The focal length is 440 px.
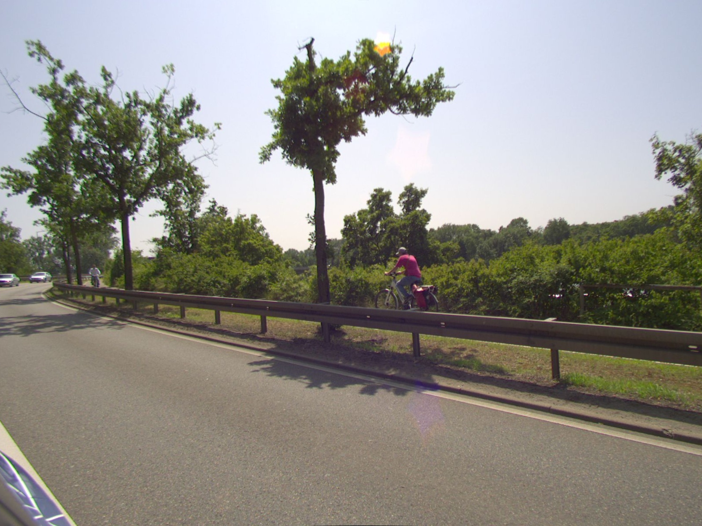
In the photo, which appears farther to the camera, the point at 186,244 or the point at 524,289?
the point at 186,244

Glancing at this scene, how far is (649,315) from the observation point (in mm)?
7456

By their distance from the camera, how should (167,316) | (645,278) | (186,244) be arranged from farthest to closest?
(186,244) > (167,316) > (645,278)

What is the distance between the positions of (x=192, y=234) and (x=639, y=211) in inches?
1001

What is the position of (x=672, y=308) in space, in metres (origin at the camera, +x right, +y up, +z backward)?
(5.44, -0.76, -7.21)

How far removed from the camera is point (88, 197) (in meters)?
27.0

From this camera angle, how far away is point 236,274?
58.4ft

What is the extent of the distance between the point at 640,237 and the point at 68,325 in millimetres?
14680

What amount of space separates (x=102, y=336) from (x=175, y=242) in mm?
17396

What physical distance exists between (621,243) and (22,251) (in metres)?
85.1

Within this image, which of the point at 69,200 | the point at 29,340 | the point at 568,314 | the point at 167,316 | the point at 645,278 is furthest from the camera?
the point at 69,200

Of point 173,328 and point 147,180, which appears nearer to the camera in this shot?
point 173,328

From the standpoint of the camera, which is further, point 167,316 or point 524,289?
point 167,316

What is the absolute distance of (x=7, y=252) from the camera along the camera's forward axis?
64.6 m

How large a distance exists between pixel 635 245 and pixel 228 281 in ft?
46.2

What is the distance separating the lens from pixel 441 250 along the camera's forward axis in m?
18.4

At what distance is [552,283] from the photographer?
8510 mm

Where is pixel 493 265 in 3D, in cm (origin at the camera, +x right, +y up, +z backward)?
(367, -6, -1109)

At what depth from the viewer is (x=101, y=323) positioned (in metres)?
12.8

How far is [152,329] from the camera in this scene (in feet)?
36.4

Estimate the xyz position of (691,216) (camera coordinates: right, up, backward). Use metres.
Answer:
(8.38, 1.11, -10.48)

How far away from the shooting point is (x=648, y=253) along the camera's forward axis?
826 cm

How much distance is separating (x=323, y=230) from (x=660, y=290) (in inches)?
247
